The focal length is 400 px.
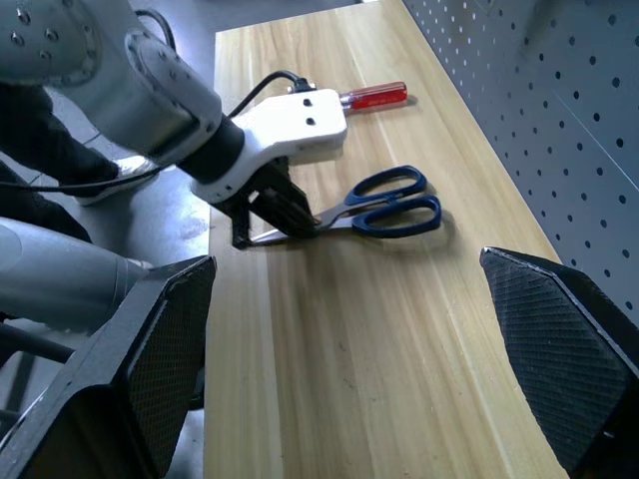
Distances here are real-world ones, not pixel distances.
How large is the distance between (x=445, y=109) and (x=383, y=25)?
0.703ft

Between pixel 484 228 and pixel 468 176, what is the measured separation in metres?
0.06

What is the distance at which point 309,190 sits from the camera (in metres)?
0.39

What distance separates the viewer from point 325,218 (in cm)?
36.2

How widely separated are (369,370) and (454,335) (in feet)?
0.22

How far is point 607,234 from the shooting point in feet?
0.84

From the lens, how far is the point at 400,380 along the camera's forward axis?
274 millimetres

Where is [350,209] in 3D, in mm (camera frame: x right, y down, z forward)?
(34, -27, 363)

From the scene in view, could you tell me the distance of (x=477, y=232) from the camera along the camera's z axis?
337 millimetres

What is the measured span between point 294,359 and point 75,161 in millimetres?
1109

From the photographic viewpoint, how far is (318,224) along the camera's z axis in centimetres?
35.7

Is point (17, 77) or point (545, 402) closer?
point (545, 402)

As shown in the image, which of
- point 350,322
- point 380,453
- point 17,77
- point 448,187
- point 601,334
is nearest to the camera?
point 601,334

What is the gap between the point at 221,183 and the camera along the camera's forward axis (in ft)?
0.95

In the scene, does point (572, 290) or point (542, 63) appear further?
point (542, 63)

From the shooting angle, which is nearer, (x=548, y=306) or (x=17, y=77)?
(x=548, y=306)

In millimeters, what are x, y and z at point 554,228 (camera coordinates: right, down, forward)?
(194, -8, 313)

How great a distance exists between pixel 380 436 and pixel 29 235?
37.4 cm

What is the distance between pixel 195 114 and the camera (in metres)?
0.24

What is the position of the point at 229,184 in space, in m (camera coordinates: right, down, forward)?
(-0.063, -0.040, 0.290)

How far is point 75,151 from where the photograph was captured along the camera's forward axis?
1.11 metres

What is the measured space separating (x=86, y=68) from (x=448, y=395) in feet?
0.97

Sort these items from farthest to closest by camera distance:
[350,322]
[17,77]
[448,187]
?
1. [448,187]
2. [350,322]
3. [17,77]
